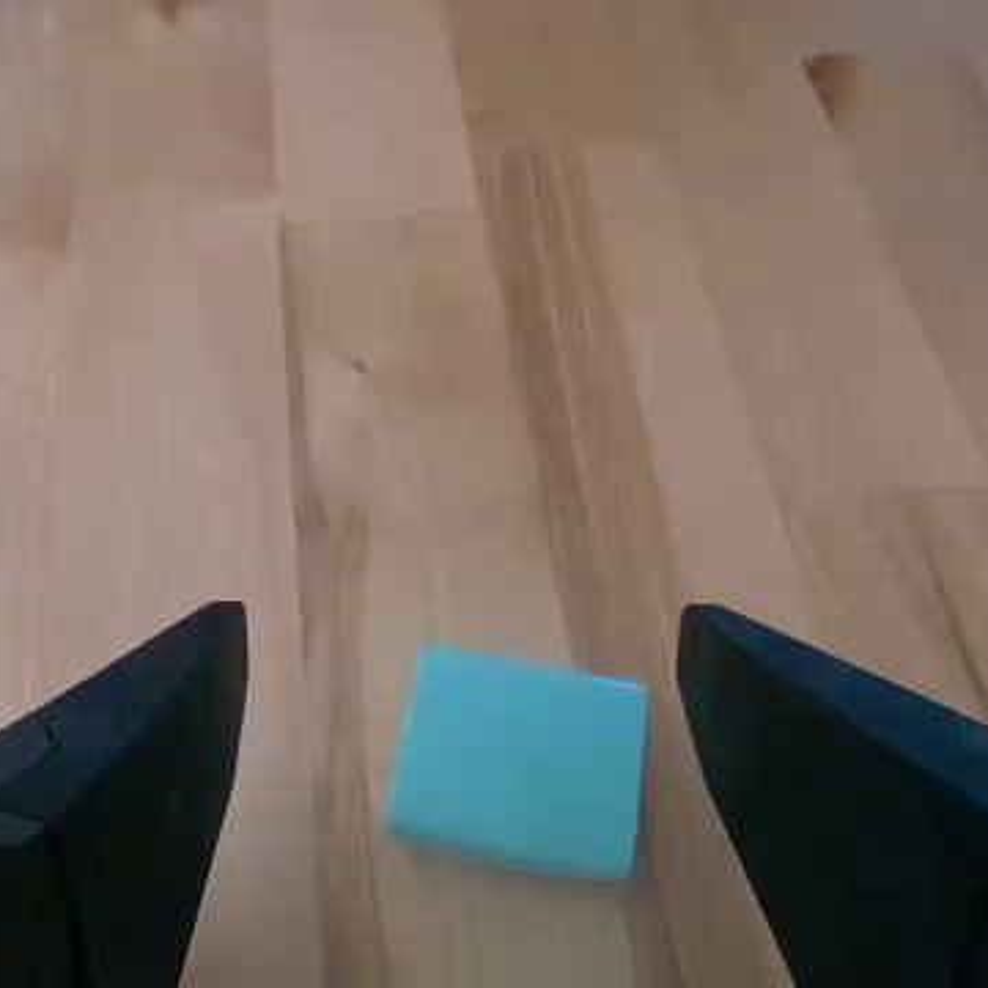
the blue block camera distance - 13.0 cm.
the blue block grasp width - 3.6 cm.
